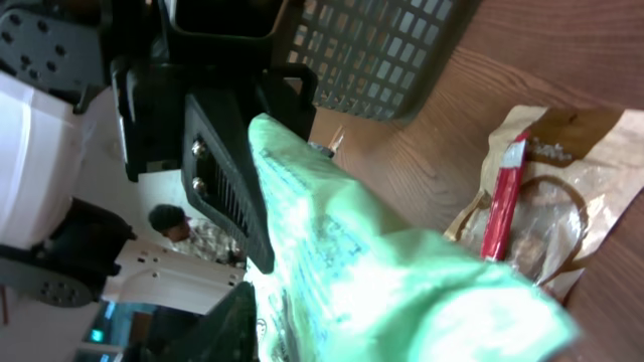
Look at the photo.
Q: The tan snack bag located at <582, 182>: still ahead of the fingertips after they advance 0.3 m in the direction they face?
A: no
Q: Relative to the gripper, how far over to the left or right is the tan snack bag located at <582, 182>? Tell me briefly.
A: From here, 0.200 m to the right.
